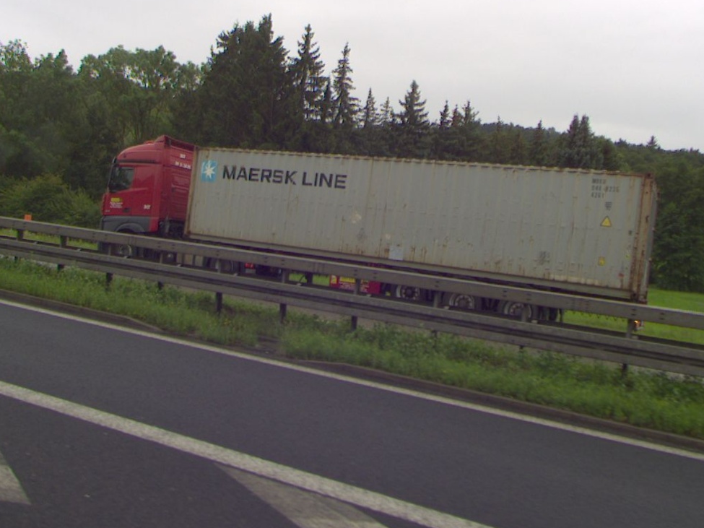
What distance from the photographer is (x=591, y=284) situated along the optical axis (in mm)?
15520

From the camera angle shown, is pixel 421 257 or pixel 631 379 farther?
pixel 421 257

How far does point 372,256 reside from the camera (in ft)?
59.2

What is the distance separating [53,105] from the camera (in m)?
68.9

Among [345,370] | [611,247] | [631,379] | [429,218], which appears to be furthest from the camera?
[429,218]

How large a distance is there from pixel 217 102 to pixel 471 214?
50280 mm

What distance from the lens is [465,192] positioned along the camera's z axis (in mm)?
16807

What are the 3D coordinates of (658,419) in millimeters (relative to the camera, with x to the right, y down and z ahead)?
(3468, 1694, 8219)

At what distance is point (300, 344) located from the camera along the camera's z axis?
33.6 ft

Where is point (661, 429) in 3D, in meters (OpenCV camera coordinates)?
(3.40, 1.75, 7.95)

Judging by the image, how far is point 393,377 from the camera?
933 cm

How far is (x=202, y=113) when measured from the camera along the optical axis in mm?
63535

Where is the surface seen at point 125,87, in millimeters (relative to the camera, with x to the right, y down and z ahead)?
(-24668, -18565, 76730)

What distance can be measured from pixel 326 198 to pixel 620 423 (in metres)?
11.5

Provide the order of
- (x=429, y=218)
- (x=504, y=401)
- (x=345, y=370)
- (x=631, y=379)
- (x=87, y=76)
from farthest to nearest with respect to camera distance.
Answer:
1. (x=87, y=76)
2. (x=429, y=218)
3. (x=631, y=379)
4. (x=345, y=370)
5. (x=504, y=401)

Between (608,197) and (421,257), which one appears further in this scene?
(421,257)

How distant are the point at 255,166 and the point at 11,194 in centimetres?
4602

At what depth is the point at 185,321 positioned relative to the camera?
11067 mm

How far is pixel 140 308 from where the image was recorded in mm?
11604

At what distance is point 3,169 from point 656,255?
66779 millimetres

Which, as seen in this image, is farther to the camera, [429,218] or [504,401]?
[429,218]

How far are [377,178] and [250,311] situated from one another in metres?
6.32

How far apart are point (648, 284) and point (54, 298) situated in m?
11.7
